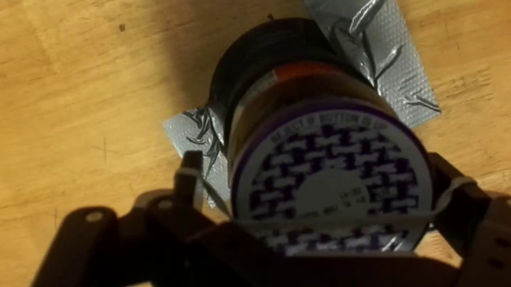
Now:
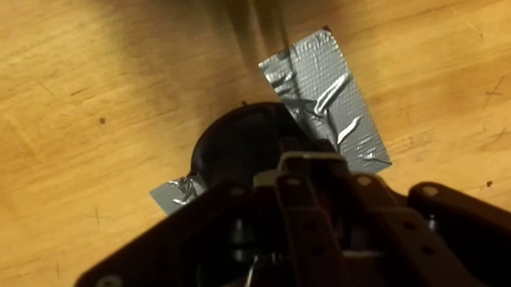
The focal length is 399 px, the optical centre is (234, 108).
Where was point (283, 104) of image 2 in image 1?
[313, 20]
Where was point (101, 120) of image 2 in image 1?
[121, 27]
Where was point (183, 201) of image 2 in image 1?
[198, 138]
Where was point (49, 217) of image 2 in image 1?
[56, 145]
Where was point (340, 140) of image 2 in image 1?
[377, 73]
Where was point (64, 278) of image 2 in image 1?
hidden
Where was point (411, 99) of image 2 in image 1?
[460, 26]
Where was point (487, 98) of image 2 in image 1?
out of view
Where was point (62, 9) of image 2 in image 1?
out of view
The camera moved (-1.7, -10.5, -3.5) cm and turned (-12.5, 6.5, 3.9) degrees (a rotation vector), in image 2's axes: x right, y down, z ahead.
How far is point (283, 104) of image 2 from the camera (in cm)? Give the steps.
Match in image 1: (313, 20)
Lens distortion: small
Corrected for the turn = (313, 20) rotated by (12.5, -6.5, -3.9) degrees = (261, -79)
Parallax in y = -79 − 104 = -183 px
Pixels from centre = -79 − 108 = -187 px
Depth = (focal length × move down − pixels from centre × move ahead) ÷ parallax = (399 × (-10.5) − (-187) × (-3.5)) ÷ (-183) = (-4189.5 − 654.5) ÷ (-183) = -4844 ÷ (-183) = 26.5 cm
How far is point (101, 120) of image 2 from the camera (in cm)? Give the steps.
Match in image 1: (121, 27)
Lens distortion: small
Corrected for the turn = (121, 27) rotated by (12.5, -6.5, -3.9) degrees = (51, -64)
Parallax in y = -64 − 120 = -184 px
Pixels from centre = -64 − 108 = -172 px
Depth = (focal length × move down − pixels from centre × move ahead) ÷ parallax = (399 × (-10.5) − (-172) × (-3.5)) ÷ (-184) = (-4189.5 − 602) ÷ (-184) = -4791.5 ÷ (-184) = 26.0 cm
